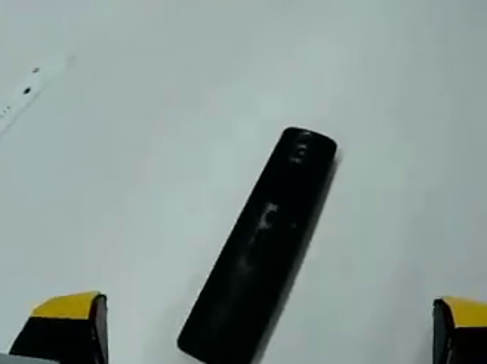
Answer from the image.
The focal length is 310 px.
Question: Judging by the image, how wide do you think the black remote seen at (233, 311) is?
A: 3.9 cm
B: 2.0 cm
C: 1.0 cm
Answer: A: 3.9 cm

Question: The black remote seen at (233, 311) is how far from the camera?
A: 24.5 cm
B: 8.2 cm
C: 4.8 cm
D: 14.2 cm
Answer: D: 14.2 cm

